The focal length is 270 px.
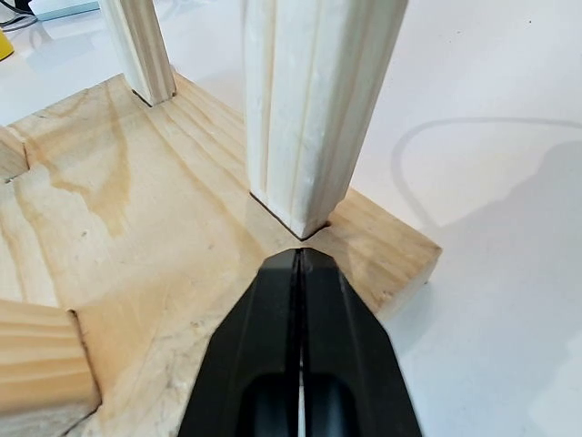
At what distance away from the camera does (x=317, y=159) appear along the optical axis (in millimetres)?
84

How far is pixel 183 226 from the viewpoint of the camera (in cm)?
11.9

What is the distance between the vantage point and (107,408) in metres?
0.084

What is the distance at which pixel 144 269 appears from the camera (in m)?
0.109

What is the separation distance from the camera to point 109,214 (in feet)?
0.421

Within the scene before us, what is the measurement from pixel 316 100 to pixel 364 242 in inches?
2.12

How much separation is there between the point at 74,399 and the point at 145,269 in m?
0.046

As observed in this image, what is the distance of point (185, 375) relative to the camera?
8.5 cm

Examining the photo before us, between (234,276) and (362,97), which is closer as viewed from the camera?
(362,97)

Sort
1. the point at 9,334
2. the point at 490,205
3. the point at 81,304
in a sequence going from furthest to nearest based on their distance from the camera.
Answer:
the point at 490,205, the point at 81,304, the point at 9,334

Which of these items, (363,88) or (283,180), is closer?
(363,88)

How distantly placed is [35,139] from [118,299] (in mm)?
146

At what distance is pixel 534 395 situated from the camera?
0.097 meters

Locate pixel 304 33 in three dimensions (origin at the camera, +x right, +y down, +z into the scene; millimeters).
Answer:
(2, -49, 66)

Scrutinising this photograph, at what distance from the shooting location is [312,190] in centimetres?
9.4

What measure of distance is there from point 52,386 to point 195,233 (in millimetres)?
64

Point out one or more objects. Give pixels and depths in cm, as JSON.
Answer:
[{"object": "leg", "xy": [308, 108], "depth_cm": 7.6}, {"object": "seat board", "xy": [135, 228], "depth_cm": 12.1}]

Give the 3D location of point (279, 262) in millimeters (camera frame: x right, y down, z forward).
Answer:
(-5, 7, 81)
